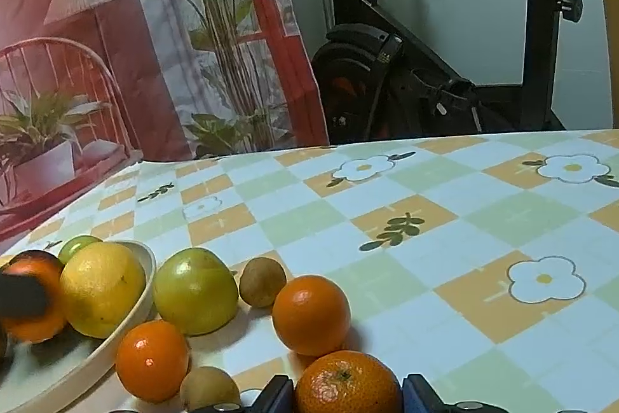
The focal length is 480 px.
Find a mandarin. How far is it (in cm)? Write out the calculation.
Location: (310, 310)
Edge pixels: (272, 315), (350, 315)
Apparent size = 350 - 272 = 78 px
Physical size ~ 3.5 cm
Depth = focal length * physical size / apparent size = 480 * 3.5 / 78 = 21.5 cm
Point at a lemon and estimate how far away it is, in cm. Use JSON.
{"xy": [102, 281], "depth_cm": 24.3}
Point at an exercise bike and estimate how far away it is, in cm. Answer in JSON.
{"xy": [384, 86], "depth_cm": 114.7}
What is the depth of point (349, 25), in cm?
114.5
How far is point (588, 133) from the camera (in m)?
0.376
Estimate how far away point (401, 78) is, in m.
1.116
